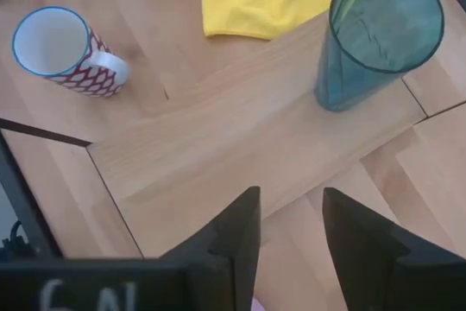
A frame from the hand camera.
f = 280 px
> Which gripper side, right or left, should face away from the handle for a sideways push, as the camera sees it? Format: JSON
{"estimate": "right"}
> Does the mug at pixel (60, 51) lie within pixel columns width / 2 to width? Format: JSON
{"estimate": "no"}
